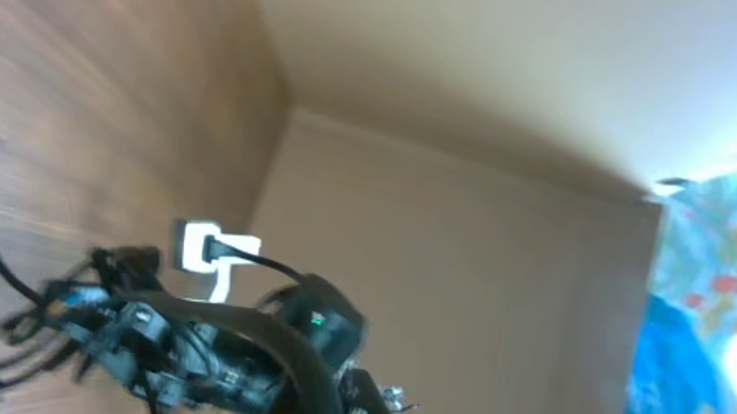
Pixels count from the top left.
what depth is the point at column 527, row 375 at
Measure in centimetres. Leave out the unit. 102.5
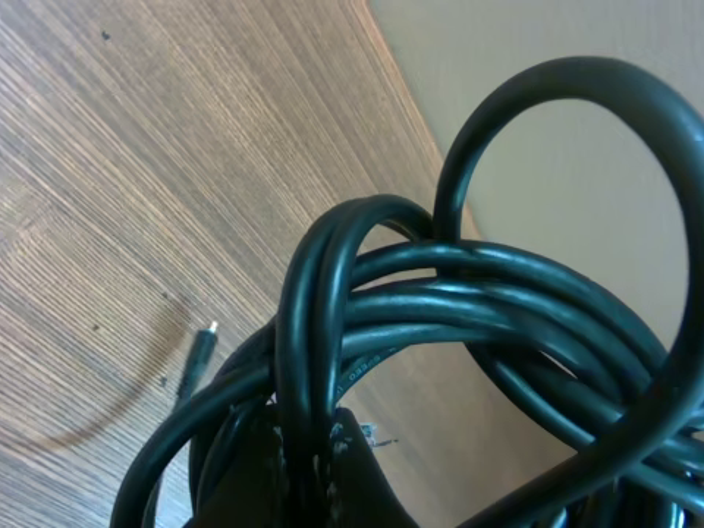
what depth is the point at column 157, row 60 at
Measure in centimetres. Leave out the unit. 25.7
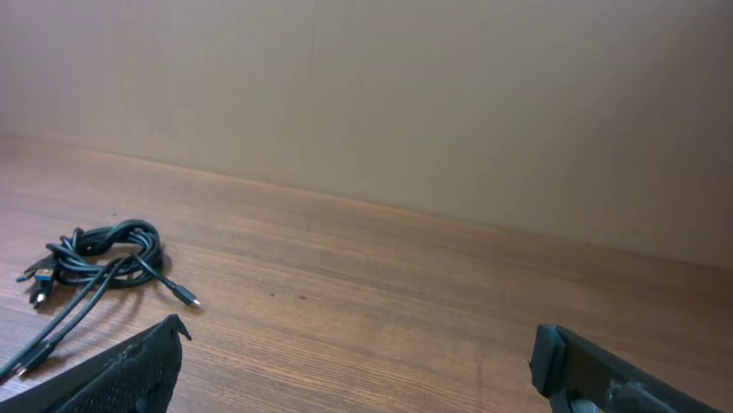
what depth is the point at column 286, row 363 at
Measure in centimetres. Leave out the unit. 31.6
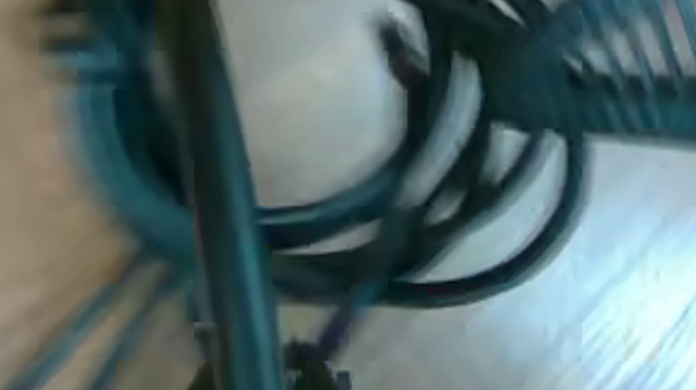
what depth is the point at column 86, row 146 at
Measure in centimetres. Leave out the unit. 22.7
